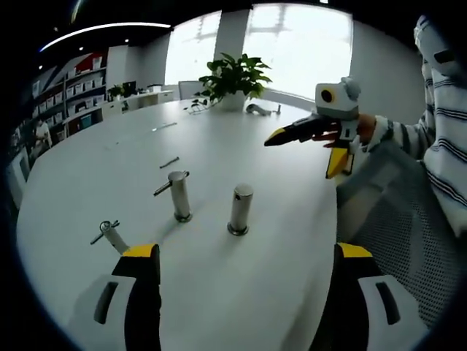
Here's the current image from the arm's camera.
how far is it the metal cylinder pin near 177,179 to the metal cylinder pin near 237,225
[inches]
3.4 in
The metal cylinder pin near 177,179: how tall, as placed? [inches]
2.6 in
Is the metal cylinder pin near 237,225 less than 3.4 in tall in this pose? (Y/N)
Y
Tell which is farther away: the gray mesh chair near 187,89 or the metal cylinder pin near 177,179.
The gray mesh chair
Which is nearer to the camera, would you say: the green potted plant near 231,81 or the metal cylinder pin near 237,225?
The metal cylinder pin
